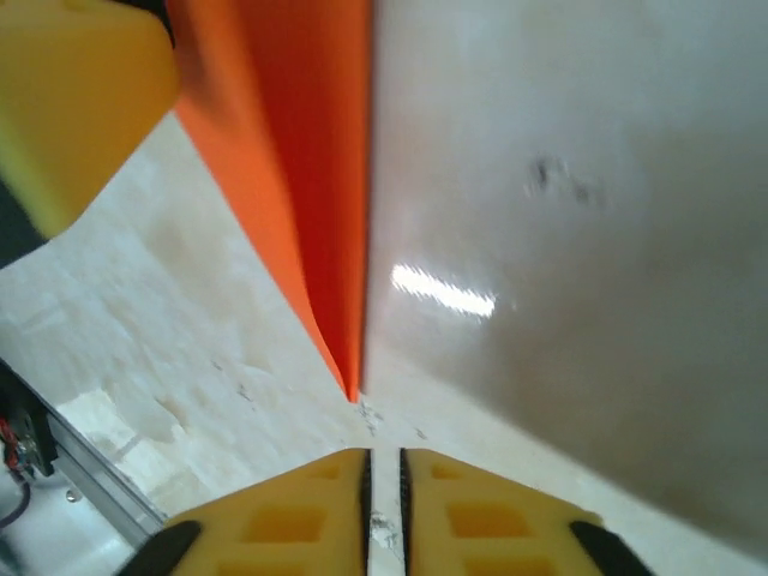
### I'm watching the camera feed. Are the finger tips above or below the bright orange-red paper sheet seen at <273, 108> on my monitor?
below

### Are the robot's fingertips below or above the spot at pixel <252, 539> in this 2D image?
above

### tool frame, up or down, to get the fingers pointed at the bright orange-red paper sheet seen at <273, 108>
up

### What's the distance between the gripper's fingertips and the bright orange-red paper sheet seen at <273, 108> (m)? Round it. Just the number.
0.08

